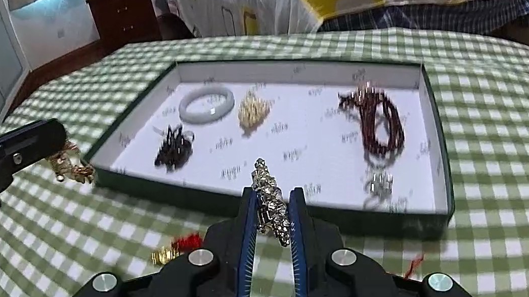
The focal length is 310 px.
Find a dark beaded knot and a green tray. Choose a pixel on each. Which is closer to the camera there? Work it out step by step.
Dark beaded knot: pixel (174, 146), depth ~ 30.3 cm
Green tray: pixel (433, 120), depth ~ 26.7 cm
Compare the depths: 26.7 < 30.3
Closer: green tray
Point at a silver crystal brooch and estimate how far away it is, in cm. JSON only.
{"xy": [271, 202], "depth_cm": 12.4}
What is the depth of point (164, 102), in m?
0.40
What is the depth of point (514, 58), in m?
0.42
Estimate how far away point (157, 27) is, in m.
2.11
